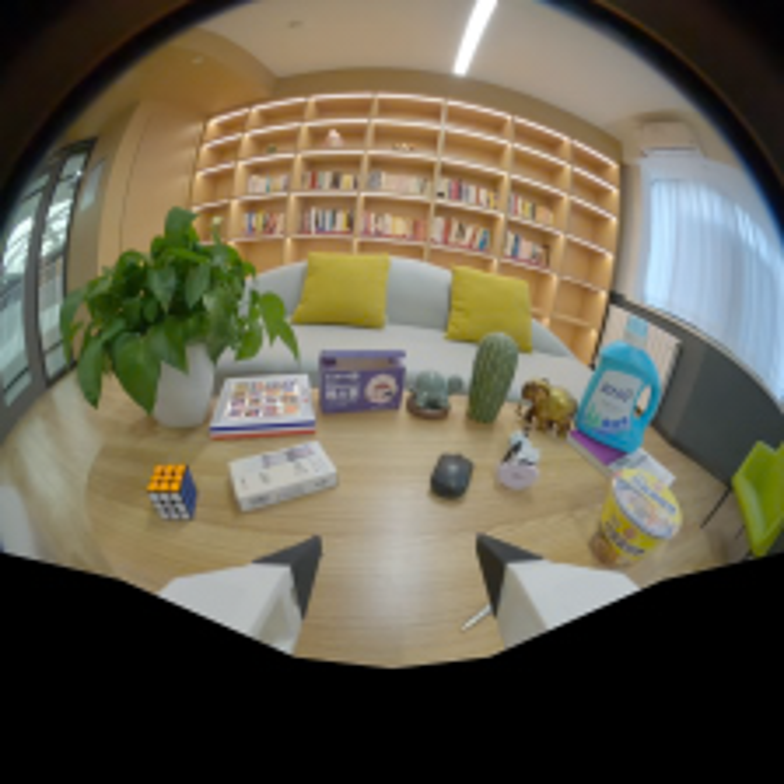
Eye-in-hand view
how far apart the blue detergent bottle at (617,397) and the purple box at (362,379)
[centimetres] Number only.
51.3
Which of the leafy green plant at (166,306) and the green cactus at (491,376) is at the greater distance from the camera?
green cactus
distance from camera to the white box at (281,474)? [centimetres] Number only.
38.0
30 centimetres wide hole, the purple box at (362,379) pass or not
yes
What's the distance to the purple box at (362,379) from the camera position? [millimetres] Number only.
567
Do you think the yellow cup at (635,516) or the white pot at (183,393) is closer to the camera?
yellow cup
